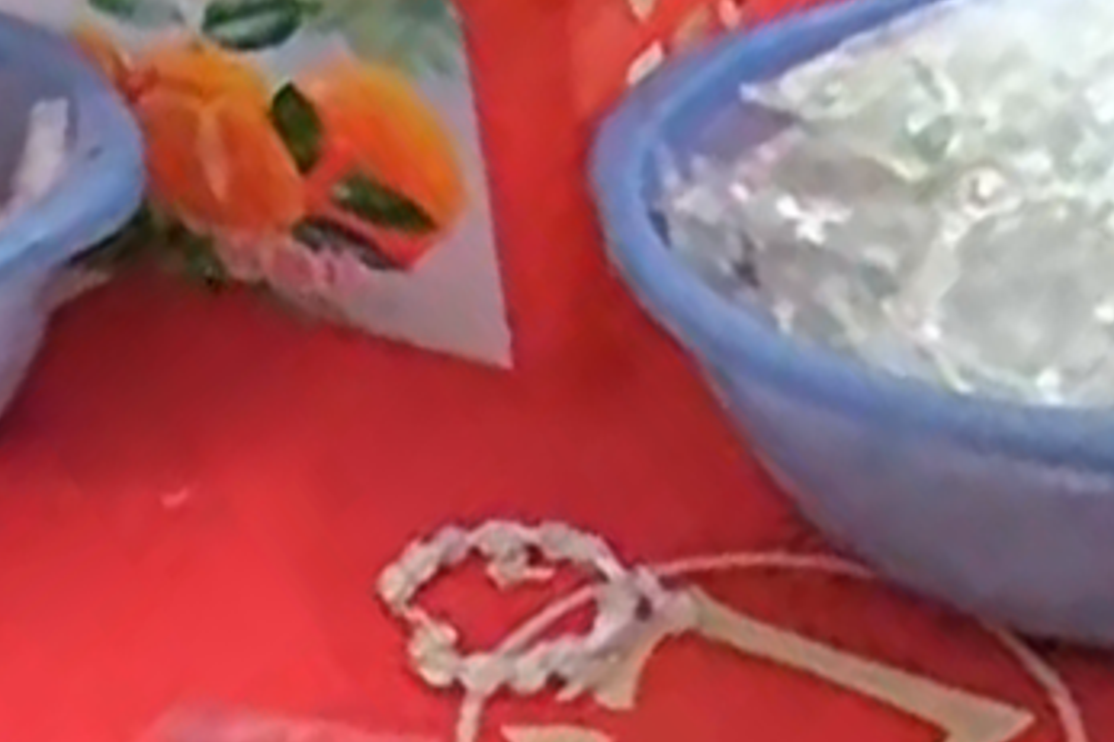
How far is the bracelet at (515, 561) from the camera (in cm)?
58.2
